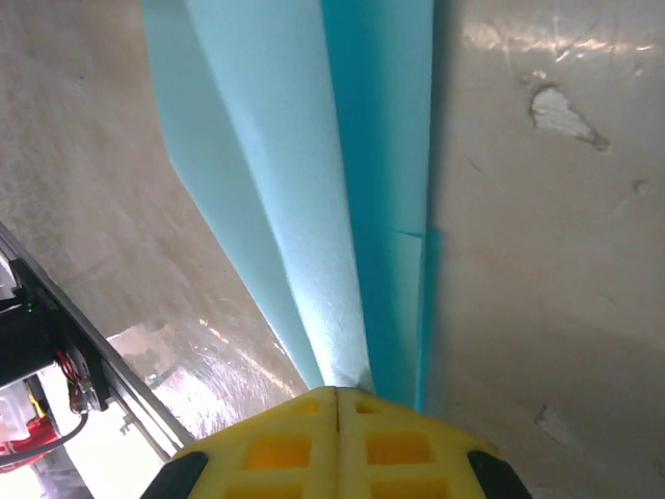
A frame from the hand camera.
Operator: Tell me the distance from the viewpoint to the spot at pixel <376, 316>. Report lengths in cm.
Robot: about 9 cm
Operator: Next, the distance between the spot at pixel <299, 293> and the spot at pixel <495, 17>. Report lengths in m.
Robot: about 0.07 m
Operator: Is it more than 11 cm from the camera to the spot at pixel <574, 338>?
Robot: no
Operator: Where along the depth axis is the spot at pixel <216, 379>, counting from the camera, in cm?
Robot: about 17 cm
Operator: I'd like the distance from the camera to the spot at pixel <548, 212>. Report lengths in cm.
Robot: about 6 cm
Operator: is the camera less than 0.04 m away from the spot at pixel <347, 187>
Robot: no
